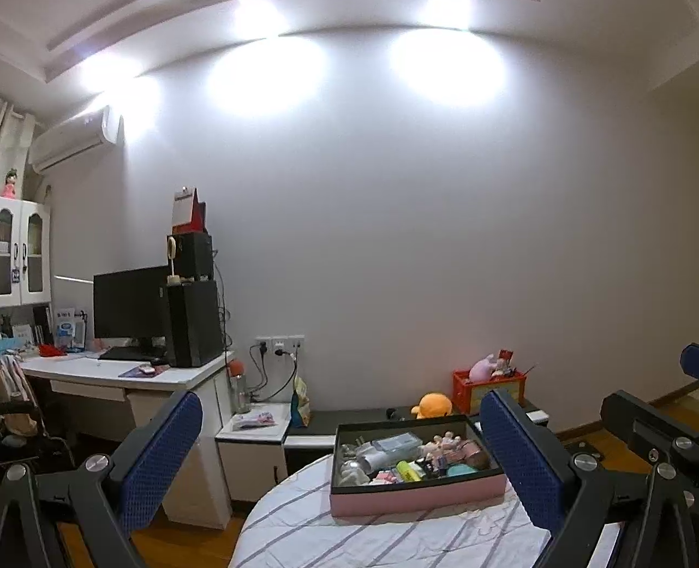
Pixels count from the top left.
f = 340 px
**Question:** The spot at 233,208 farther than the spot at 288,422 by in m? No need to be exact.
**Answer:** That's about 0.2m.

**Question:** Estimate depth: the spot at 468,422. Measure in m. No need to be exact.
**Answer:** Roughly 0.6m from the viewpoint.

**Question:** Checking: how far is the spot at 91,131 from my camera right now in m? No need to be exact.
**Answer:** 1.5m, roughly.

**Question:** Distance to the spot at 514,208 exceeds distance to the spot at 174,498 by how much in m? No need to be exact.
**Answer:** 0.5m farther.

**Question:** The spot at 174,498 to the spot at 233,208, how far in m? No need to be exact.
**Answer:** Around 1.4m, point to point.

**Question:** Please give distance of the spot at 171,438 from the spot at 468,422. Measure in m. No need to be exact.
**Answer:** It comes to 0.7m.

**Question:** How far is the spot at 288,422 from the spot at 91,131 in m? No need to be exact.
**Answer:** Looks like 2.1m.

